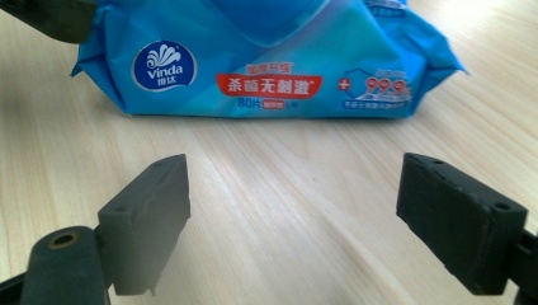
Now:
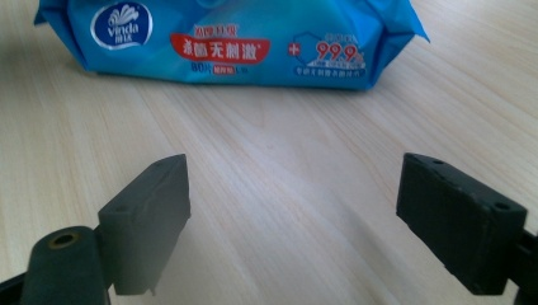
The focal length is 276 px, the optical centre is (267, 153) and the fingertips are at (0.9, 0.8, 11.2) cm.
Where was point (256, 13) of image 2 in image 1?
[312, 52]
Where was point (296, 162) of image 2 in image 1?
[340, 194]
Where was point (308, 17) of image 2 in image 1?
[362, 55]
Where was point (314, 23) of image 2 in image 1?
[364, 60]
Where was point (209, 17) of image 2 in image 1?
[264, 56]
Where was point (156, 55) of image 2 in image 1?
[202, 94]
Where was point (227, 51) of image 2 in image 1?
[279, 87]
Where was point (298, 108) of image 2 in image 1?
[338, 139]
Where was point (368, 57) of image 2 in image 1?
[413, 90]
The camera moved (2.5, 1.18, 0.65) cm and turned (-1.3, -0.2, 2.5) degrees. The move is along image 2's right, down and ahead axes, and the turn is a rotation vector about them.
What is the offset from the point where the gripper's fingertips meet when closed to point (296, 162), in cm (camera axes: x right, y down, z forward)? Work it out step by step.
Match in image 1: (340, 194)
Lens distortion: small
With the camera's turn undone = (340, 194) rotated by (1.3, 0.2, -2.5) degrees = (342, 184)
Parallax in x = 342 − 296 = 46 px
Pixels from centre = 342 − 267 = 75 px
Depth = (focal length × move right − pixels from centre × move ahead) / parallax = (276 × 2.5 − 75 × 0.65) / 46 = (690 − 48.75) / 46 = 641.25 / 46 = 13.9 cm
Right of the camera = (x − centre x) × depth / focal length = (296 − 267) × 13.9 / 276 = 1.5 cm
Down from the camera = (y − centre y) × depth / focal length = (162 − 153) × 13.9 / 276 = 0.5 cm
Offset = (right, down, depth) − fingertips = (1.5, 0.5, 13.9) − (0.9, 0.8, 11.2) = (0.6, -0.3, 2.7) cm
Between the fingers? no
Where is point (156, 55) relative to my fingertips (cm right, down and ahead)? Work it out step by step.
Match in image 1: (202, 94)
Lens distortion: small
With the camera's turn undone = (202, 94) rotated by (1.3, 0.2, -2.5) degrees = (200, 90)
Parallax in x = 200 − 156 = 44 px
Pixels from centre = 200 − 267 = -67 px
Depth = (focal length × move right − pixels from centre × move ahead) / parallax = (276 × 2.5 − (-67) × 0.65) / 44 = (690 − (-43.55)) / 44 = 733.55 / 44 = 16.7 cm
Right of the camera = (x − centre x) × depth / focal length = (156 − 267) × 16.7 / 276 = -6.7 cm
Down from the camera = (y − centre y) × depth / focal length = (55 − 153) × 16.7 / 276 = -5.9 cm
Offset = (right, down, depth) − fingertips = (-6.7, -5.9, 16.7) − (0.9, 0.8, 11.2) = (-7.6, -6.7, 5.5) cm
Between the fingers? no
